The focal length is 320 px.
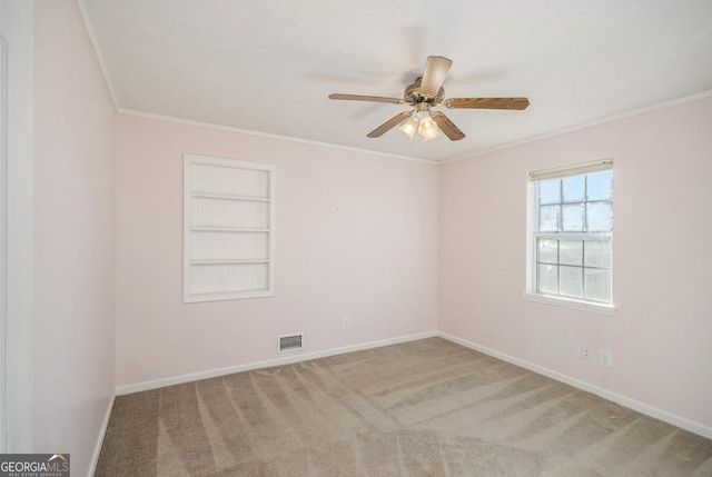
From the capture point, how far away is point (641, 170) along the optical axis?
268 cm

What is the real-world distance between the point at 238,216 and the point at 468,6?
108 inches

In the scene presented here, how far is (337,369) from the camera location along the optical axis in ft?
11.3

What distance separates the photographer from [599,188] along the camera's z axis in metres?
3.03

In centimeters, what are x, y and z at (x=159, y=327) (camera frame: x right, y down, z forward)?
(-182, 83, 299)

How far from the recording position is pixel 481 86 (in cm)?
229

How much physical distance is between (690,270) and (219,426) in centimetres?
369

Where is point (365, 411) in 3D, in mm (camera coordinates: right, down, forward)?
(76, 1399, 2594)

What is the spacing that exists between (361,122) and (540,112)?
5.14 feet

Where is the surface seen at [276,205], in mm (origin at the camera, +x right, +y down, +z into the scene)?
(-872, -366, 3529)

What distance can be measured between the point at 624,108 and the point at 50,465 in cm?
414

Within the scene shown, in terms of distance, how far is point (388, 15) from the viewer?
5.23 ft

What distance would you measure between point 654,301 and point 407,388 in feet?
7.10

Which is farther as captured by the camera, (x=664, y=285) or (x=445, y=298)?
(x=445, y=298)

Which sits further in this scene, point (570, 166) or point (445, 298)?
point (445, 298)

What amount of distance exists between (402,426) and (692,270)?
246 cm

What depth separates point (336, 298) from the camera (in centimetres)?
391

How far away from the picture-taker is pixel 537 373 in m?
3.38

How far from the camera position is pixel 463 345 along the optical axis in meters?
4.23

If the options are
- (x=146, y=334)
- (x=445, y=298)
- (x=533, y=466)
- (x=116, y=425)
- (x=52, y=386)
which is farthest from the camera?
(x=445, y=298)

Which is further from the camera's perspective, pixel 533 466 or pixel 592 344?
pixel 592 344

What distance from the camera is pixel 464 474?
193 cm

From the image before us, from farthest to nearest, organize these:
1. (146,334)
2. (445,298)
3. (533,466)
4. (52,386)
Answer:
(445,298) → (146,334) → (533,466) → (52,386)
